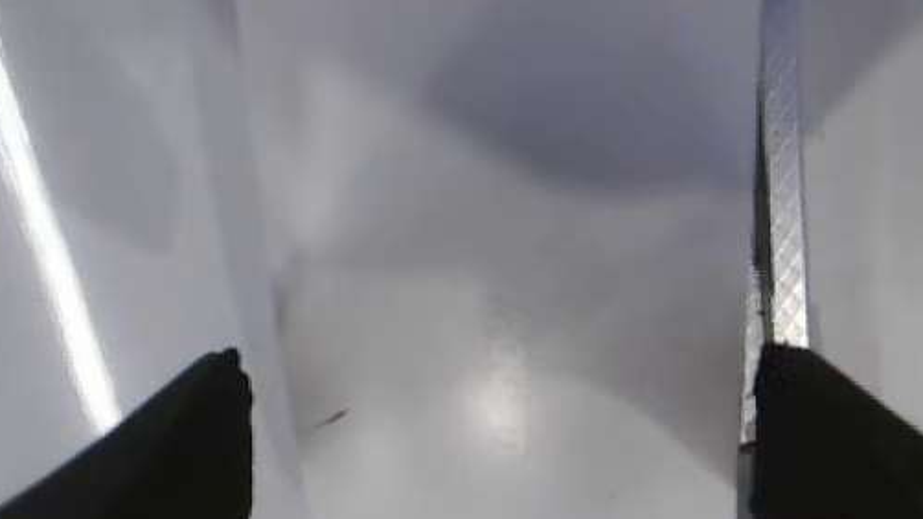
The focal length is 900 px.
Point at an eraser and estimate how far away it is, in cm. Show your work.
Pixel: (497, 251)
Endpoints: (271, 251), (749, 251)
Apparent size = 749 - 271 = 478 px
Physical size ≈ 6.1 cm
Depth = focal length · physical size / apparent size = 900 · 6.1 / 478 = 11.5 cm
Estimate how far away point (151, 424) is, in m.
0.096
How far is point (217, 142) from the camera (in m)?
0.142
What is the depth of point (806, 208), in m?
0.149
